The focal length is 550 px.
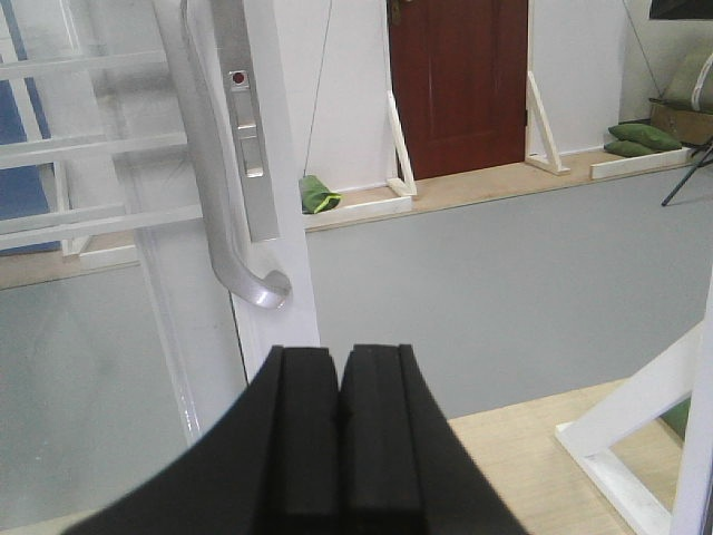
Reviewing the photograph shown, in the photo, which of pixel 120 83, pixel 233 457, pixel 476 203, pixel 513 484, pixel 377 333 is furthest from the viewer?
pixel 476 203

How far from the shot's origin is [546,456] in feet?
4.103

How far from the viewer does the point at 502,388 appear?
5.140 feet

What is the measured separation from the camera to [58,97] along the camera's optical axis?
458mm

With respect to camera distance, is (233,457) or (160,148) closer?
(233,457)

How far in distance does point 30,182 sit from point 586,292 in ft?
6.335

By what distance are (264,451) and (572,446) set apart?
1324mm

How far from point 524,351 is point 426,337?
315 millimetres

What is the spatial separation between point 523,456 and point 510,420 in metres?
0.116

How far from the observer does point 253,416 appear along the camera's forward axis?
0.090 meters

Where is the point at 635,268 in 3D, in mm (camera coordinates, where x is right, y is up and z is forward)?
(1131, -101, 2136)

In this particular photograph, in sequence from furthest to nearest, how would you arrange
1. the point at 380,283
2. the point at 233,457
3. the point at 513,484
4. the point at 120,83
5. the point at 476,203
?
the point at 476,203 > the point at 380,283 > the point at 513,484 > the point at 120,83 > the point at 233,457

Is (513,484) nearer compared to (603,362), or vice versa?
(513,484)

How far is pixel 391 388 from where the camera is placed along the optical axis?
0.097 m

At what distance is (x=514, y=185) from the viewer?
124.88 inches

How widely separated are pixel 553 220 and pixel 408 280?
2.933ft

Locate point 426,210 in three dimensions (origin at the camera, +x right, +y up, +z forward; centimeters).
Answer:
(45.7, 17.3, 298.6)

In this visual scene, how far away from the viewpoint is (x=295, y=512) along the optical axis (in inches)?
2.91

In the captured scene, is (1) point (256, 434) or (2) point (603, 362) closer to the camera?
(1) point (256, 434)

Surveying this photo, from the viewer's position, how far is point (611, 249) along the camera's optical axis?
230.8cm

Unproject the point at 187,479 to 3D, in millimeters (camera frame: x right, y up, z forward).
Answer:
(-20, -32, 74)

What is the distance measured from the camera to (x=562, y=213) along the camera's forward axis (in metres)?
2.730

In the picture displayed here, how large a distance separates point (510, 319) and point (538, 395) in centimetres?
40.7
